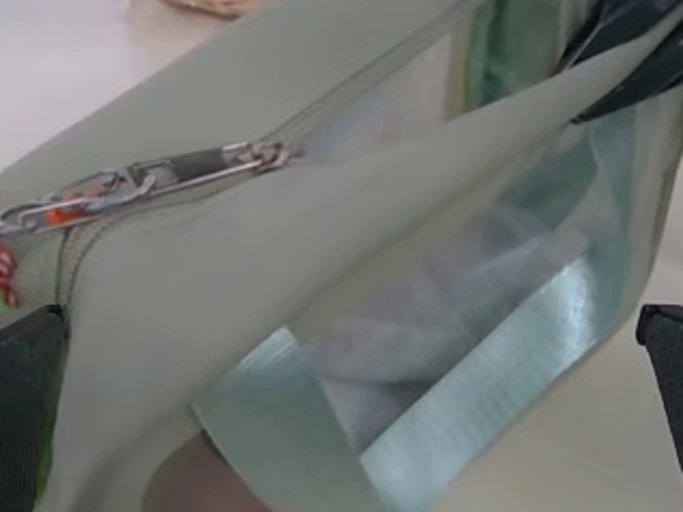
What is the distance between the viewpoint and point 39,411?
0.09 metres

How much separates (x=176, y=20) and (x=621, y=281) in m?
0.33

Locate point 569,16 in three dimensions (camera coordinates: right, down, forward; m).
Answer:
(0.056, -0.059, 0.215)

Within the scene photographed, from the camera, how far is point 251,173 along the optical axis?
0.17 meters

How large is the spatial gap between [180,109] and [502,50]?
85 millimetres

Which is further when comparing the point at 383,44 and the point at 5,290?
the point at 383,44

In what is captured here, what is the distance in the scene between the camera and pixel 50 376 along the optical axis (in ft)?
0.32

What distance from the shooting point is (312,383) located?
171mm

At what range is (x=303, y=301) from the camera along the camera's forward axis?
0.16 m

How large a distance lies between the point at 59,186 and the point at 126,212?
0.054ft

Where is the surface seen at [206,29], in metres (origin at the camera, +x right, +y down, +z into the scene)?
(-0.077, -0.130, 0.487)

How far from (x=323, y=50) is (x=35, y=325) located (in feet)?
0.42

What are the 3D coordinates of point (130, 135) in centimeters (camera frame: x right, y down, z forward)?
(-4.5, -2.6, 17.9)

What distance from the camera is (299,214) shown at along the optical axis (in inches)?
6.45

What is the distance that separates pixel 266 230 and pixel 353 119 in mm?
47

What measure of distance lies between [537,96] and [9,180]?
112 mm

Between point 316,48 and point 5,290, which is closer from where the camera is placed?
point 5,290

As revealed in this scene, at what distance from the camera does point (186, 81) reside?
192 millimetres

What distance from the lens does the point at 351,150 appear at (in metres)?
0.19

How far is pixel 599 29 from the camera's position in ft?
0.67
